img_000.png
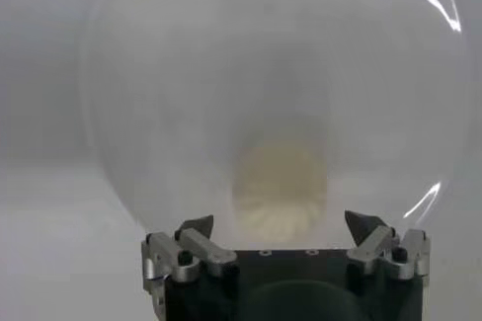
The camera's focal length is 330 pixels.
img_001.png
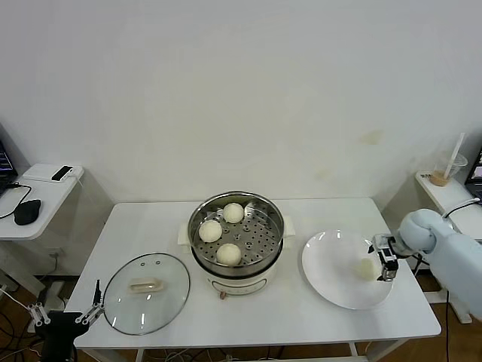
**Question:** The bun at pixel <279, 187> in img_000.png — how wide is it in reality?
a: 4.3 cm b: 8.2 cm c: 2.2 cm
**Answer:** b

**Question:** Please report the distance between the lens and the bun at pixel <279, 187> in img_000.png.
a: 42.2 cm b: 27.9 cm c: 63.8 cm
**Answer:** b

